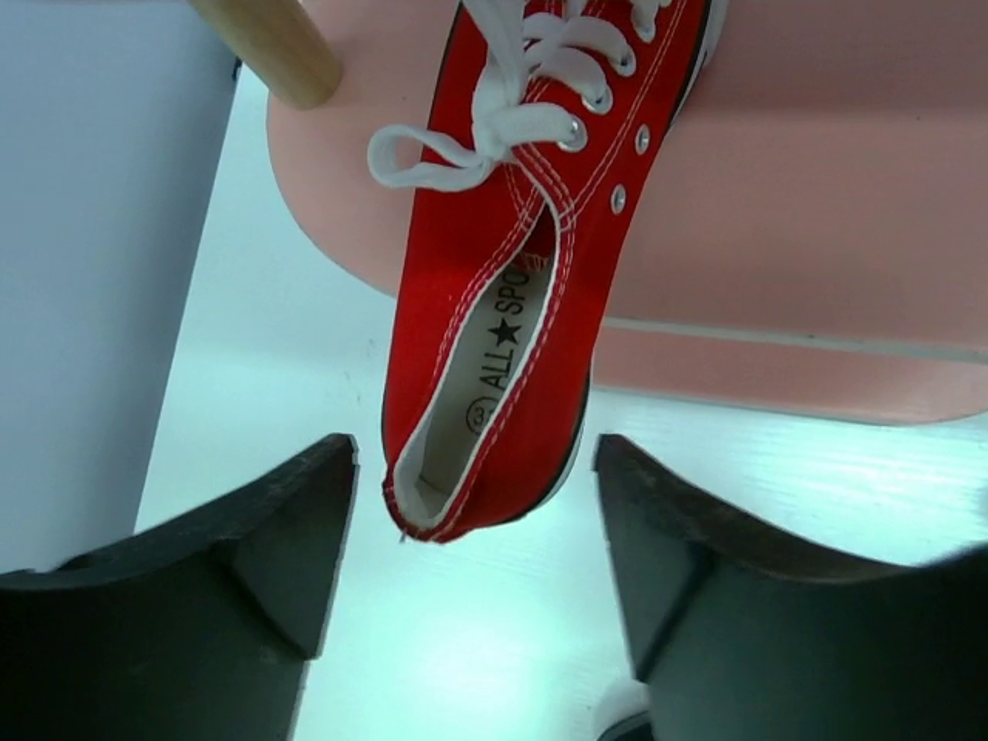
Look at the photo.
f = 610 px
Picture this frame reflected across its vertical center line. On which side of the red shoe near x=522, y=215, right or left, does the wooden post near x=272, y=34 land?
right

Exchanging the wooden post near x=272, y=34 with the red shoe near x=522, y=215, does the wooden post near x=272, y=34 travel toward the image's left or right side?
right

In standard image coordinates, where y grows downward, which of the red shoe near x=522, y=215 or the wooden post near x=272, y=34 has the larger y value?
the red shoe

